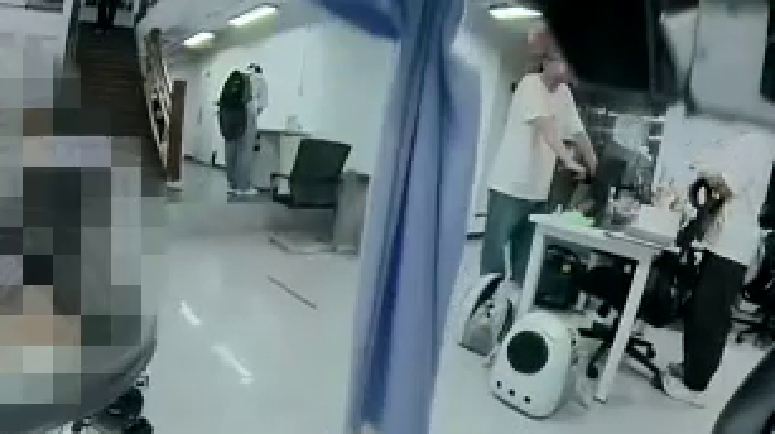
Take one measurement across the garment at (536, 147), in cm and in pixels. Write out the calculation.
True span ≈ 70.8 cm
Endpoints: (520, 196), (557, 86)
Span in pixels = √((557 - 520)² + (196 - 86)²) = 116 px
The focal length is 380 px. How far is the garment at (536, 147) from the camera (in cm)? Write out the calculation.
Distance = focal length × true span / span in pixels = 380 × 70.8 / 116 = 231.9 cm
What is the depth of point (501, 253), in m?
2.432
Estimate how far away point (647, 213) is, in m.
1.938
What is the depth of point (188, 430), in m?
1.061
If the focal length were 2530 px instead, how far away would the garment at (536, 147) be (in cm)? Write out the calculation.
Distance = focal length × true span / span in pixels = 2530 × 70.8 / 116 = 1544.2 cm
